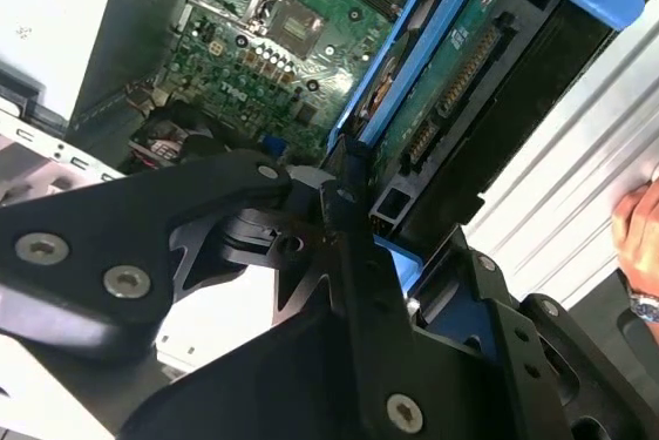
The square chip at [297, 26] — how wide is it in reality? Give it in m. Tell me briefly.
In reality, the square chip at [297, 26] is 0.041 m wide.
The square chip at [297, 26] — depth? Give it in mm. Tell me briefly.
The camera is separated from the square chip at [297, 26] by 411 mm.
